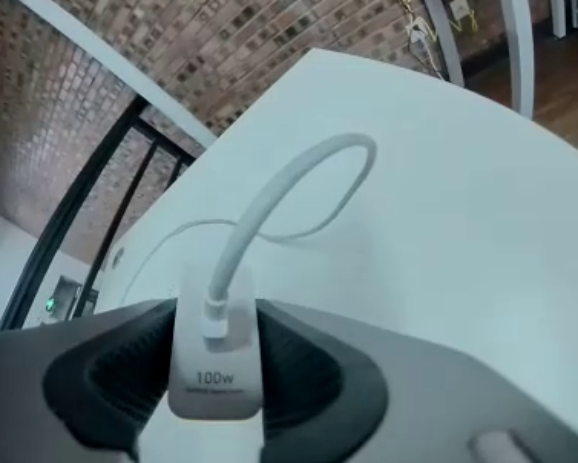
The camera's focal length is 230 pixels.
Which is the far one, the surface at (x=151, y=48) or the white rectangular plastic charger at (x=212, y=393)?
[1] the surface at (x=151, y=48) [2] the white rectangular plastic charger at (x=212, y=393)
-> 1
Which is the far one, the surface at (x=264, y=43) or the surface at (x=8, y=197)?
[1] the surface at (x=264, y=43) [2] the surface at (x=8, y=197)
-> 2
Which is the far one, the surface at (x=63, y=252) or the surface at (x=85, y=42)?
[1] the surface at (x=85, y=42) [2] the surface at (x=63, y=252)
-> 2
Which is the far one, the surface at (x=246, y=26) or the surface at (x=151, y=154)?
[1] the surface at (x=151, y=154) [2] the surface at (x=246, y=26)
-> 1
